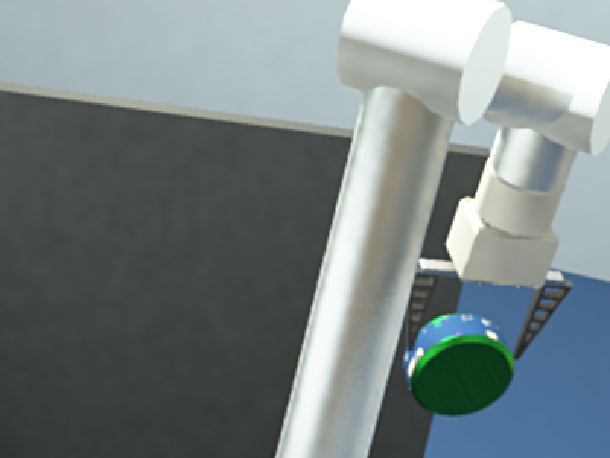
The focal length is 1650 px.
Tell me: point <557, 130> or point <67, 95>, which is nearer the camera? Answer in JSON.
Answer: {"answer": "point <557, 130>"}
Tell me the distance between point <6, 400> and the can at pixel <458, 365>. Give it in m. A rough figure will do. Answer in JSON.
Answer: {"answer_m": 0.5}
How far away does the can at pixel <458, 365> sit from the point where this was shot? Give it in m. A rough figure will do. Answer in JSON.
Answer: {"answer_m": 1.3}
